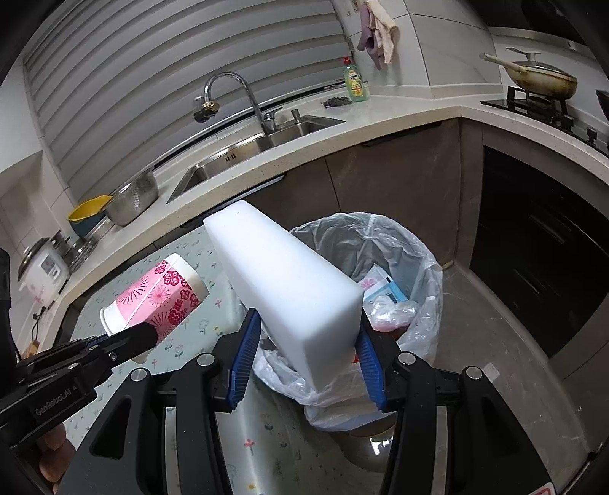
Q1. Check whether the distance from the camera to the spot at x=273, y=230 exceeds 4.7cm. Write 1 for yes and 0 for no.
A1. 1

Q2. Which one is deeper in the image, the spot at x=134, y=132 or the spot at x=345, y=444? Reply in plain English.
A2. The spot at x=134, y=132 is the more distant one.

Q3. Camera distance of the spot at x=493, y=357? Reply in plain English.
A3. About 66cm from the camera.

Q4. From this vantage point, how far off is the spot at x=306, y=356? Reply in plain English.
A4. About 8cm.

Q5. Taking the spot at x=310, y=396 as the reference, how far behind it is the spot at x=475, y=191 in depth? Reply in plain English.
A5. By about 49cm.

